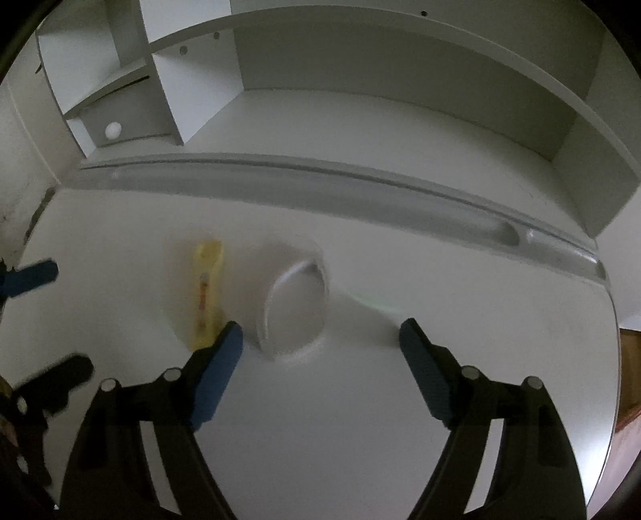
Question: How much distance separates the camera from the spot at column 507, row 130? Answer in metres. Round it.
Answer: Close to 0.22 metres.

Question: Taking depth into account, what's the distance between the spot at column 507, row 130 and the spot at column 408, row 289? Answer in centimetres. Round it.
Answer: I'd say 29 centimetres.

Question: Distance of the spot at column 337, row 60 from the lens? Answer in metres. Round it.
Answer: It's 0.22 metres away.

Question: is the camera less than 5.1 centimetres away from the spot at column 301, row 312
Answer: no

